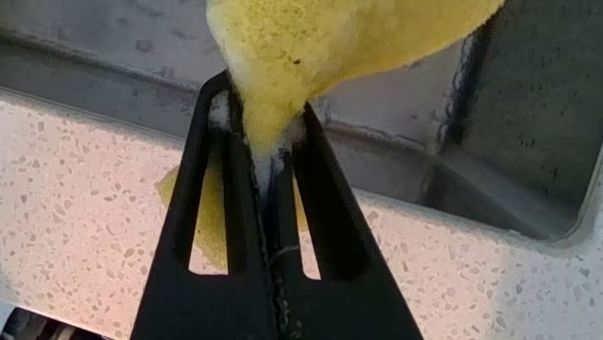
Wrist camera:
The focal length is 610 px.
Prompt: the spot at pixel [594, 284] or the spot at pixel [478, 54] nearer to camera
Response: the spot at pixel [594, 284]

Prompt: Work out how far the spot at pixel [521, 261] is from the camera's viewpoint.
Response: 29.6 centimeters

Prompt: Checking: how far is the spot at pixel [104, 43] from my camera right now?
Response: 48.3 centimeters

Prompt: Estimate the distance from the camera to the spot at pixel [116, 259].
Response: 29.2 centimeters

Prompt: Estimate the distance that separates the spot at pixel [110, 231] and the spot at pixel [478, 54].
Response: 32.7 centimeters

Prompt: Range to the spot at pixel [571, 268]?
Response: 29.7 centimeters

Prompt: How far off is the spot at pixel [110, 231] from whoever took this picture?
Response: 28.9 centimeters

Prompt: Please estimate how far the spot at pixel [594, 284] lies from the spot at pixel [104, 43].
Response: 37.9 centimeters

